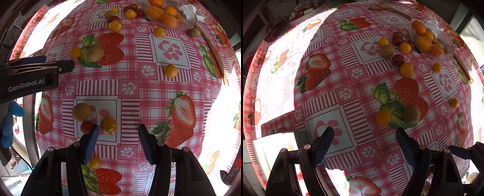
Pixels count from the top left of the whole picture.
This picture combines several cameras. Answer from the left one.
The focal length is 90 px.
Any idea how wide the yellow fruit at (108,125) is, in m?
0.022 m
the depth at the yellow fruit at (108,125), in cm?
11.2 cm
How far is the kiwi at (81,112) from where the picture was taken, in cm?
11.3 cm
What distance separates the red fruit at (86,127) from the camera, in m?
0.118 m
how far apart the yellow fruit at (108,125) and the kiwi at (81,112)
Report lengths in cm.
4.0 cm
